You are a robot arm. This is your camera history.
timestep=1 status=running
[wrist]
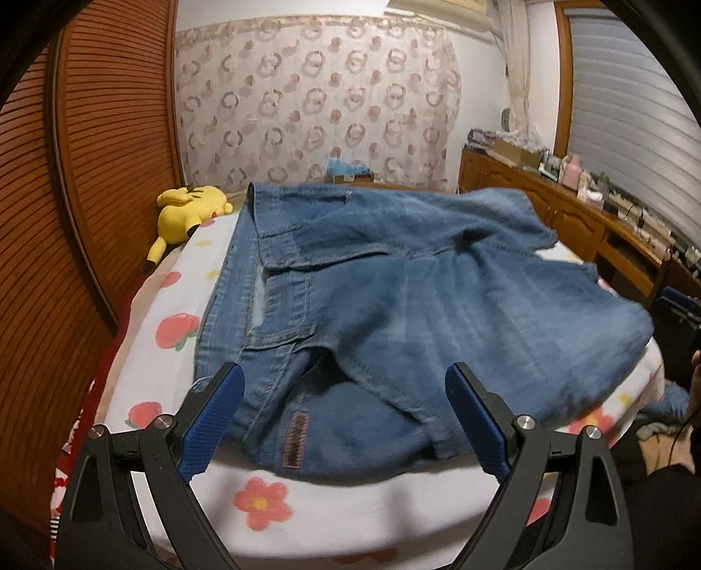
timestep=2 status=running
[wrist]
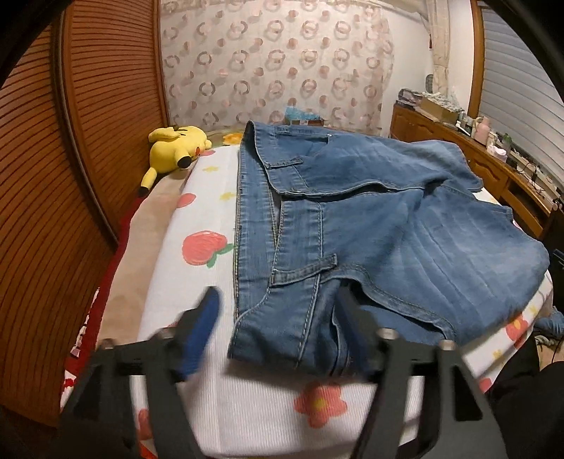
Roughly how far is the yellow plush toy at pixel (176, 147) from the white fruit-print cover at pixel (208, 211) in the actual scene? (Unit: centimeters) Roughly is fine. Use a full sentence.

The estimated distance from the white fruit-print cover at pixel (208, 211) to the yellow plush toy at pixel (176, 147) is 68 cm.

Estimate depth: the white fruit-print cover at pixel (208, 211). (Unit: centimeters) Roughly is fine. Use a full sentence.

Along the camera's viewing axis, the white fruit-print cover at pixel (208, 211) is 24 cm out.

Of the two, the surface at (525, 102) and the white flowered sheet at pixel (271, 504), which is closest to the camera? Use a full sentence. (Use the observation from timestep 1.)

Comparing the surface at (525, 102) with the white flowered sheet at pixel (271, 504), the nearer to the camera is the white flowered sheet at pixel (271, 504).

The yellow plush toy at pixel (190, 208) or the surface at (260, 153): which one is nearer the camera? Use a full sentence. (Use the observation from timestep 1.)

In the depth comparison of the yellow plush toy at pixel (190, 208) and the surface at (260, 153), the closer one is the yellow plush toy at pixel (190, 208).

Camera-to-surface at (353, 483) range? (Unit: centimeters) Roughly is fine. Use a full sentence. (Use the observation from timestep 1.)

From the lens, the surface at (353, 483) is about 12 cm away.

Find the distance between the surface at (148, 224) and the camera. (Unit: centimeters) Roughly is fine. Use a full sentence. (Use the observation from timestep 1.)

The z-distance from the camera to the surface at (148, 224) is 76 cm.

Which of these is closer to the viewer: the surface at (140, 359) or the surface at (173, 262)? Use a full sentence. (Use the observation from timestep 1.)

From the camera's viewpoint, the closer of the surface at (140, 359) and the surface at (173, 262) is the surface at (140, 359).

